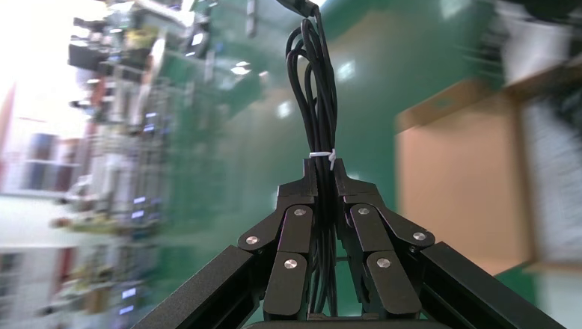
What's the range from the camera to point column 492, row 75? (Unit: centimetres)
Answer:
In this image, the depth of point column 492, row 75 is roughly 50.0 centimetres.
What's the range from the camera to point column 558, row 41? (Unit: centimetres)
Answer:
In this image, the depth of point column 558, row 41 is roughly 42.7 centimetres.
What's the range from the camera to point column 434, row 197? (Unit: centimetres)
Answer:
In this image, the depth of point column 434, row 197 is roughly 50.0 centimetres.
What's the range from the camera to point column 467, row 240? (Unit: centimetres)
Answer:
In this image, the depth of point column 467, row 240 is roughly 44.4 centimetres.
